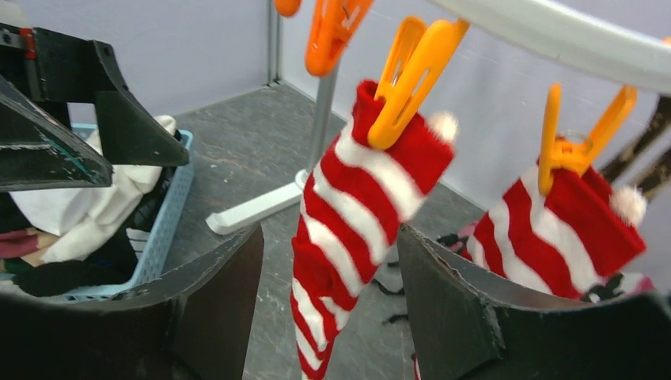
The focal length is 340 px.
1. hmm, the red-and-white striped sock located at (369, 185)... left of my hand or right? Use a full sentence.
Relative to the gripper, the red-and-white striped sock located at (369, 185) is on the right.
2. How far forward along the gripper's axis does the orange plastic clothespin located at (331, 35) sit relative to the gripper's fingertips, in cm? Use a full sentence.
The gripper's remaining advance to be level with the orange plastic clothespin located at (331, 35) is 8.2 cm.
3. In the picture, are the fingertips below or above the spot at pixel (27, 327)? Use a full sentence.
In the picture, the fingertips are above the spot at pixel (27, 327).
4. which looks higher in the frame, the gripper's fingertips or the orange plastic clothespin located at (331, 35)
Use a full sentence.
The orange plastic clothespin located at (331, 35) is higher in the frame.
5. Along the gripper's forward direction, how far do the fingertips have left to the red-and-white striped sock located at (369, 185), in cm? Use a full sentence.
The approach-axis offset between the TCP and the red-and-white striped sock located at (369, 185) is 2.3 cm.
